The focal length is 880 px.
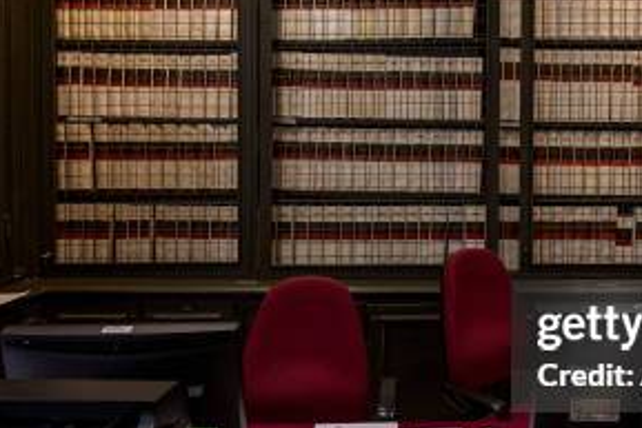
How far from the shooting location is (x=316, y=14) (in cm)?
367

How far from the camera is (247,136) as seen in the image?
3.69m

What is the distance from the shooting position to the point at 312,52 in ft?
12.1

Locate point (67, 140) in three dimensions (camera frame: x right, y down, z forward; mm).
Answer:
(-1061, -311, 3782)

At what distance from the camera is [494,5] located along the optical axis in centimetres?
355

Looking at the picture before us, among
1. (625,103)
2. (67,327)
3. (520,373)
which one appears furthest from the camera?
(625,103)

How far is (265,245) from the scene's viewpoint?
12.2 ft

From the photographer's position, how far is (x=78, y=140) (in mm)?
3778

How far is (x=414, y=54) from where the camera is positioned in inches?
144

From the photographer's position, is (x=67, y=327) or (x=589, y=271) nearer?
(x=67, y=327)

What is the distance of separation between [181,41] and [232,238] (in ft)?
2.81

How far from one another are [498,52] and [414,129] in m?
0.48

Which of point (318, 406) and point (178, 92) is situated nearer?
point (318, 406)

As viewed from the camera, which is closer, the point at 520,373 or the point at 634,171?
the point at 520,373

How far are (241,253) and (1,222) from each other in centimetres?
94

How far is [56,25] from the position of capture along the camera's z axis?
376 centimetres

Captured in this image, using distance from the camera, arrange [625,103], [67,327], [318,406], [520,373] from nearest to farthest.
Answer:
[67,327]
[520,373]
[318,406]
[625,103]

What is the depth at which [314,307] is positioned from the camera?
2737 mm

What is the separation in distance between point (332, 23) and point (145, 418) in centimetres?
271

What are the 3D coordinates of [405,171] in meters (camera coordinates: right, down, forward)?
(0.36, -0.18, 3.70)

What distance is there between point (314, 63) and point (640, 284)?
5.42ft

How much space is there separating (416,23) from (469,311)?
1274mm

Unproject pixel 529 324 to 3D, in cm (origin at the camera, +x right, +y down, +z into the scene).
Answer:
(52, 27, 213)
